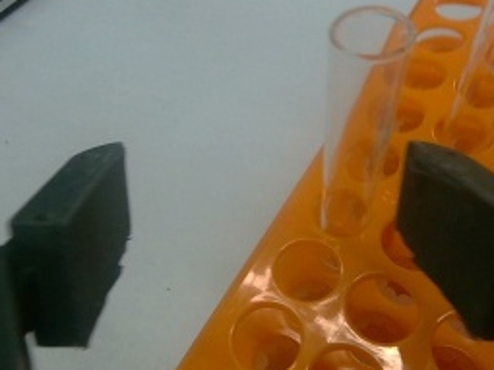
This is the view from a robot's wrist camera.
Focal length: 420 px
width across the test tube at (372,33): 0.015 m
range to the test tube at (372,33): 0.077 m
